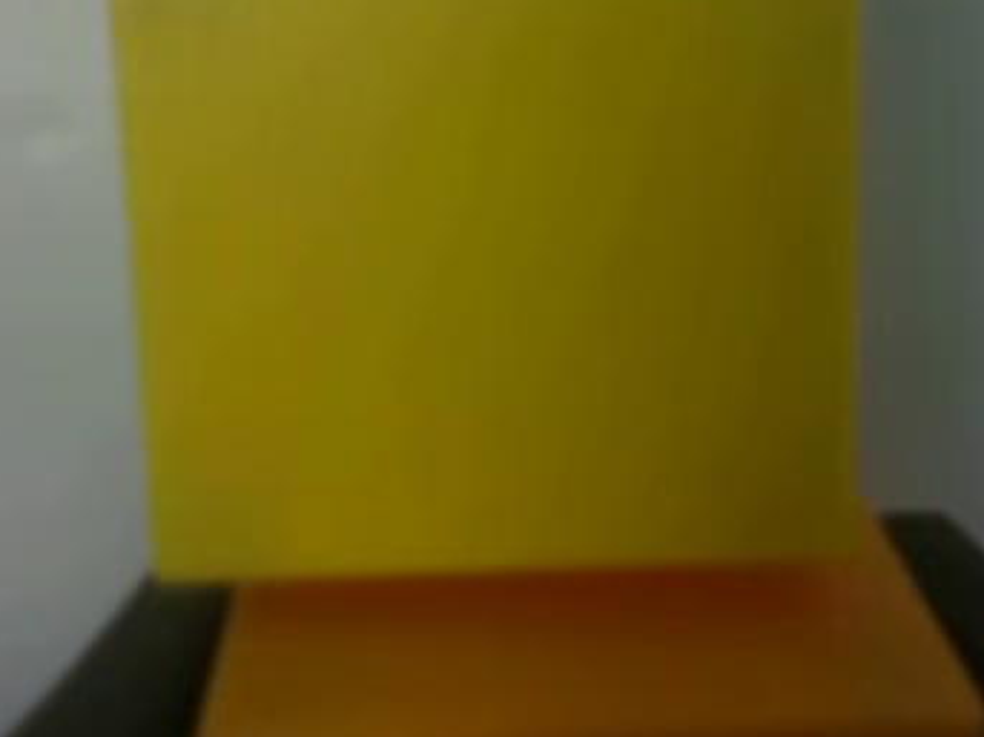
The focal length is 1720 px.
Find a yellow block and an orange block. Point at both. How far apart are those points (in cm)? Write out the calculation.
Yellow block: pixel (492, 133), depth ≈ 9.4 cm
Orange block: pixel (758, 712), depth ≈ 9.5 cm
Difference in the image plane ≈ 3.5 cm
Depth difference = 9.5 − 9.4 = 0.1 cm
Distance = √(difference in the image plane² + depth difference²) = √(3.5² + 0.1²) = 3.5 cm
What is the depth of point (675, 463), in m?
0.098
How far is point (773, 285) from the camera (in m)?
0.096
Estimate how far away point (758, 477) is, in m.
0.098
